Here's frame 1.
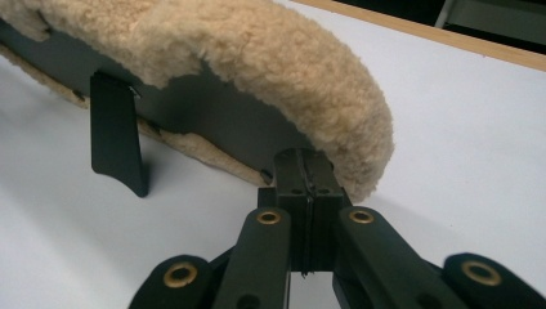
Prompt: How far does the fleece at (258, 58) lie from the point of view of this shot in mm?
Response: roughly 95 millimeters

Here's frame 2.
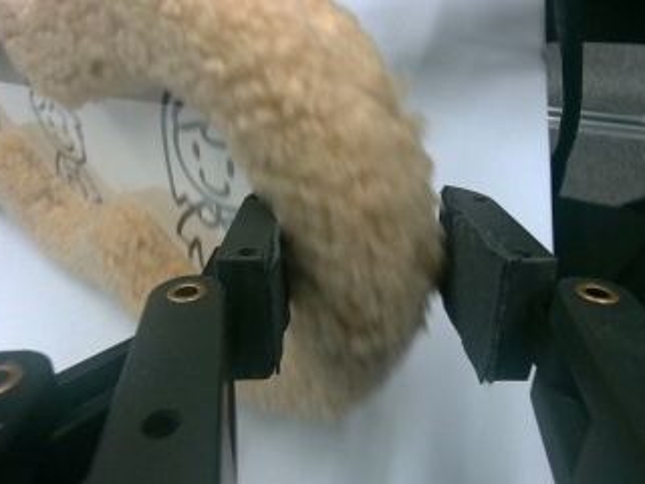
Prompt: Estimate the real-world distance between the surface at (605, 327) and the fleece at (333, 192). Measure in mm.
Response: roughly 54 millimeters

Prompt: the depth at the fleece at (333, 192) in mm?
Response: roughly 91 millimeters

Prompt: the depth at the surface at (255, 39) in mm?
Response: roughly 91 millimeters

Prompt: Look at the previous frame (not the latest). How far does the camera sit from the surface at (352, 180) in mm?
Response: roughly 127 millimeters

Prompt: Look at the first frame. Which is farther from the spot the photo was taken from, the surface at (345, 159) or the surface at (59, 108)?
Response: the surface at (59, 108)

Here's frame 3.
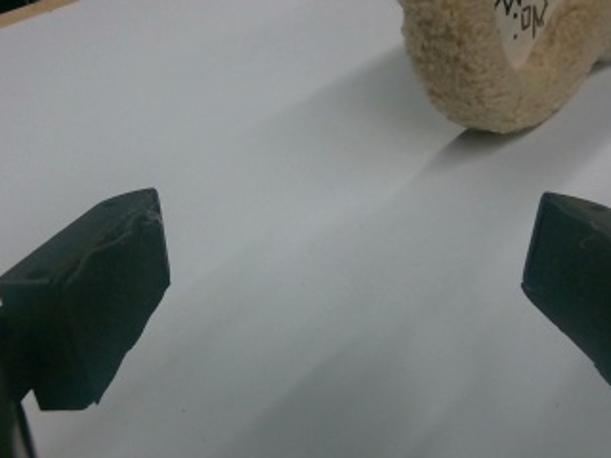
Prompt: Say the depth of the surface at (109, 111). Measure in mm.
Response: roughly 244 millimeters

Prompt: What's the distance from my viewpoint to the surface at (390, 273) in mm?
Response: roughly 151 millimeters

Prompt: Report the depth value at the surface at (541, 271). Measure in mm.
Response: roughly 88 millimeters

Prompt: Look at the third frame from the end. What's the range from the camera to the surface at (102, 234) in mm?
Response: roughly 165 millimeters

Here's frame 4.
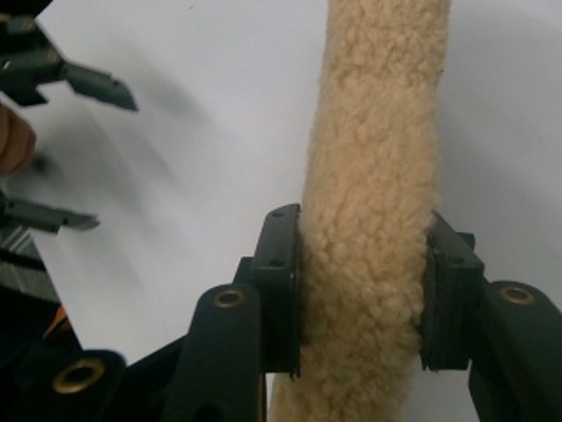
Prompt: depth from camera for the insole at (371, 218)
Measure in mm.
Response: roughly 81 millimeters

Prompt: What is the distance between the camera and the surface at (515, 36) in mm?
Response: roughly 204 millimeters

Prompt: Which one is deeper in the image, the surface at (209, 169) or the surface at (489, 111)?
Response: the surface at (209, 169)

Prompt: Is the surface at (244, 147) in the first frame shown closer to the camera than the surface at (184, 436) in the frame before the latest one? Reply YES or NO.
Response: NO

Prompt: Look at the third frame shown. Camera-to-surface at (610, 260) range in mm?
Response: roughly 72 millimeters

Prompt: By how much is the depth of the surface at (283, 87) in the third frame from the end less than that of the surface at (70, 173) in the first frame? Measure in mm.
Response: 105 millimeters

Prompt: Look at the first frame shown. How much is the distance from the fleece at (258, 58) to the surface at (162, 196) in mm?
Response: roughly 128 millimeters

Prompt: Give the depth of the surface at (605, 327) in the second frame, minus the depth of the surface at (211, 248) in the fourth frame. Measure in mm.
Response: -178 millimeters

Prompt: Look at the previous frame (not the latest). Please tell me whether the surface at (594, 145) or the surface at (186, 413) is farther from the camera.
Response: the surface at (594, 145)

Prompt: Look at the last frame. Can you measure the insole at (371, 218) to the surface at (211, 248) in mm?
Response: roughly 177 millimeters

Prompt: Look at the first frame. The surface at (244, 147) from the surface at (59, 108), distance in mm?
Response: roughly 186 millimeters

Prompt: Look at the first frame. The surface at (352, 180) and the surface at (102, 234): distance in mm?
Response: roughly 147 millimeters

